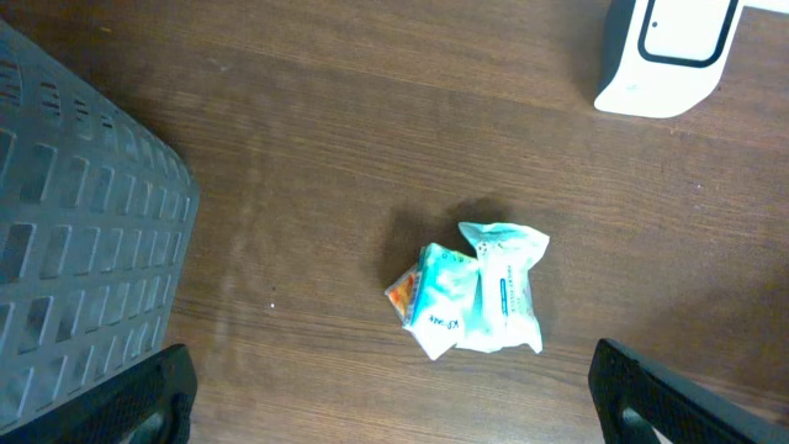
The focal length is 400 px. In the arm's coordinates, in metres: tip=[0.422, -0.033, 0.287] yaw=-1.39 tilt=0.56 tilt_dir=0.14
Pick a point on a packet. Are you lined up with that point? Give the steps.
Packet: at (502, 326)
Going straight down, the gripper lands at: (386, 291)
Gap right in the image ≈ 0.099 m
Gap up in the image ≈ -0.028 m
Image right, in the arm's axes = (cos(yaw), sin(yaw)) = (cos(-1.39), sin(-1.39)) = (0.180, -0.984)
Image up, in the arm's axes = (-sin(yaw), cos(yaw)) = (0.984, 0.180)
Move = gap right * image right + gap up * image up = 0.099 * (0.180, -0.984) + (-0.028) * (0.984, 0.180) = (-0.010, -0.102) m
New position = tip + move = (0.422, -0.033) + (-0.010, -0.102) = (0.412, -0.135) m
Length of the move = sqrt((-0.010)^2 + (-0.102)^2) = 0.102 m
Lined up (within 0.02 m)? 0.102 >= 0.02, so no
